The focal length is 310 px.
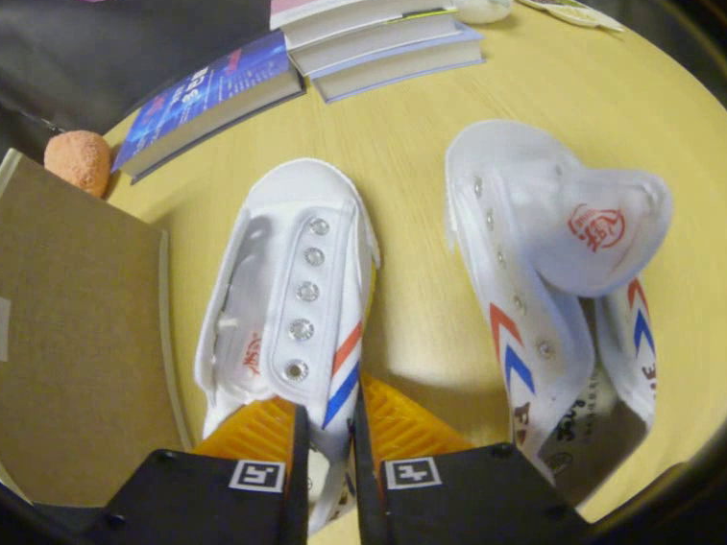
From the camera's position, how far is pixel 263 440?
0.284 feet

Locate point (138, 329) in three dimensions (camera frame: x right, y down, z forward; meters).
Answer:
(-0.165, 0.052, 0.188)

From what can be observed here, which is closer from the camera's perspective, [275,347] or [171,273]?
[275,347]

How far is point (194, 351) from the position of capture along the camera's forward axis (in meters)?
0.21

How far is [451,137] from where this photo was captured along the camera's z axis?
19.4cm

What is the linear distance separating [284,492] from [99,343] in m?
0.18

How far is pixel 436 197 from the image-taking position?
0.607 feet

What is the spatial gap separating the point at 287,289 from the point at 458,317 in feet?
0.30

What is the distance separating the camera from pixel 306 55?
0.20 m

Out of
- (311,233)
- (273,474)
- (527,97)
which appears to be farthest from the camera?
(527,97)

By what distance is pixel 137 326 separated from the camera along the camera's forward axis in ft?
0.62

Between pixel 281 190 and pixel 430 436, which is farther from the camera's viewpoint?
pixel 281 190

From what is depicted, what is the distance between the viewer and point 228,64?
0.29 metres

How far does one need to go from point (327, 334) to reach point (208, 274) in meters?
0.15

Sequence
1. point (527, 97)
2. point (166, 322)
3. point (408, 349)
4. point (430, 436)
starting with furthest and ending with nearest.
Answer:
point (166, 322), point (527, 97), point (408, 349), point (430, 436)

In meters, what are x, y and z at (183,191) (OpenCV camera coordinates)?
(-0.180, -0.093, 0.271)

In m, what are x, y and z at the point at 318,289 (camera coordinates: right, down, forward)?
(-0.019, 0.008, 0.129)

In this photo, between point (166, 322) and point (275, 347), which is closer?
point (275, 347)

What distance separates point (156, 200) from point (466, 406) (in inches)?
14.16

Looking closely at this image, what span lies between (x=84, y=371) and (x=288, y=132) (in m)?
0.27

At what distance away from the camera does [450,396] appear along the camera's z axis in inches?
5.89

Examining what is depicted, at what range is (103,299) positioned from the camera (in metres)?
0.16

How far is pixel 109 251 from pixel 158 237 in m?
0.07
